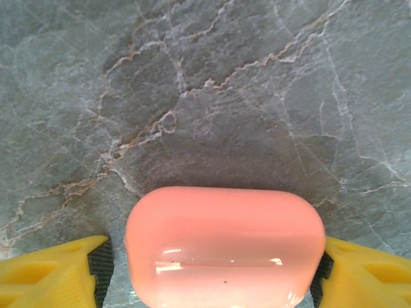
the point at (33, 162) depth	0.08 m
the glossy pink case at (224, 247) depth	0.07 m
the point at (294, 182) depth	0.08 m
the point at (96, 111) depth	0.07 m
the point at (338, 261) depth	0.07 m
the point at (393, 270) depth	0.07 m
